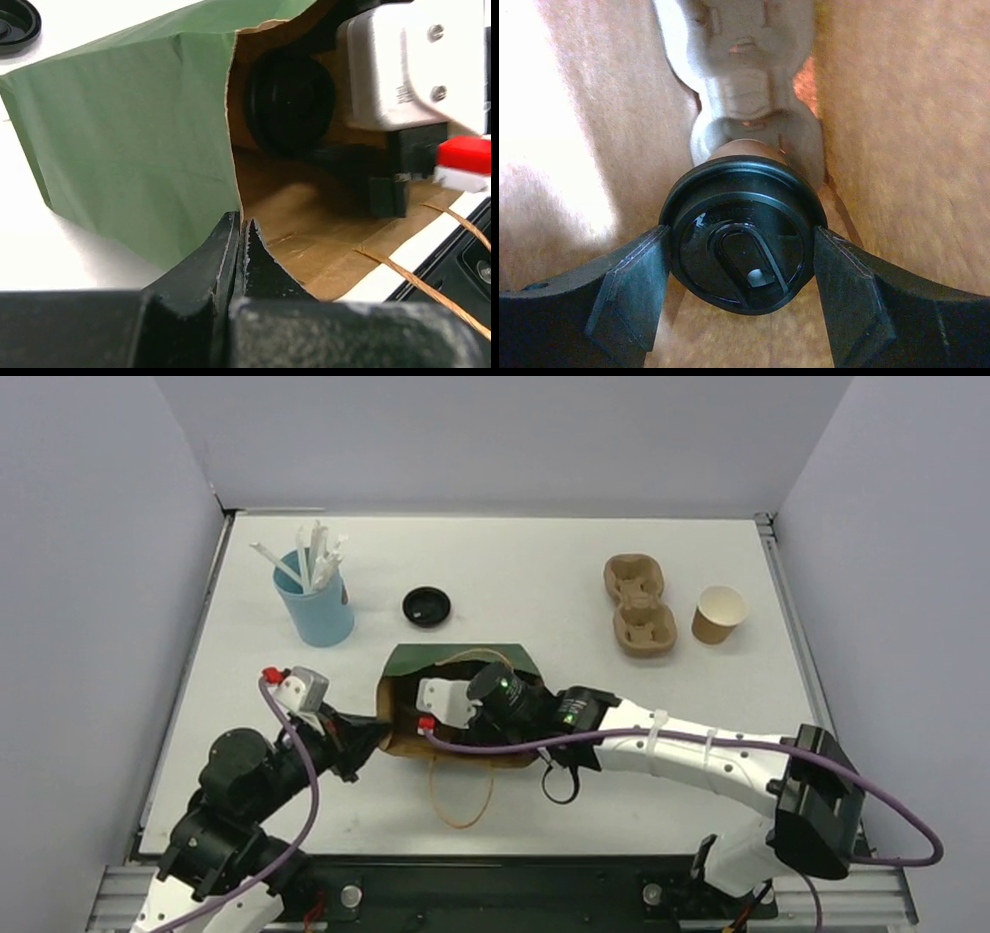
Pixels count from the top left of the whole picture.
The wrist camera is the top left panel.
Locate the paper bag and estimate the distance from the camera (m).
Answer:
(126, 125), 0.171 m

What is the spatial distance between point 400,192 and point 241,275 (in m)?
0.128

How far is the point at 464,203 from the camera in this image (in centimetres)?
54.5

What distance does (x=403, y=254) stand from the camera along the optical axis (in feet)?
1.505

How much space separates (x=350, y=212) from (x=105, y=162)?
135mm

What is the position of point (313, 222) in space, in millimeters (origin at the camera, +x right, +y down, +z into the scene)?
(38, 21, 220)

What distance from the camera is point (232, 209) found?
139 millimetres

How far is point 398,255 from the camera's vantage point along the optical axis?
1.491ft

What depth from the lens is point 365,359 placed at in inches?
1.19

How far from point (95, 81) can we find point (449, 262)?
18.15 inches

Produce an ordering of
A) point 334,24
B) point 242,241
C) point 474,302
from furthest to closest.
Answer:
point 474,302 → point 334,24 → point 242,241

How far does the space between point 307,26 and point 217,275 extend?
20.5 cm

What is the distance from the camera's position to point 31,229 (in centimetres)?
32.6

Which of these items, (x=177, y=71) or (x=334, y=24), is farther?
(x=334, y=24)

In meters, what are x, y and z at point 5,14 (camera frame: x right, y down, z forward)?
(-0.250, -0.177, 0.406)

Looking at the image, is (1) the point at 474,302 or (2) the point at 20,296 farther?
(1) the point at 474,302

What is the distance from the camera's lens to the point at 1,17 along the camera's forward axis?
1.327 ft

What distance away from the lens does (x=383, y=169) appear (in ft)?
0.657
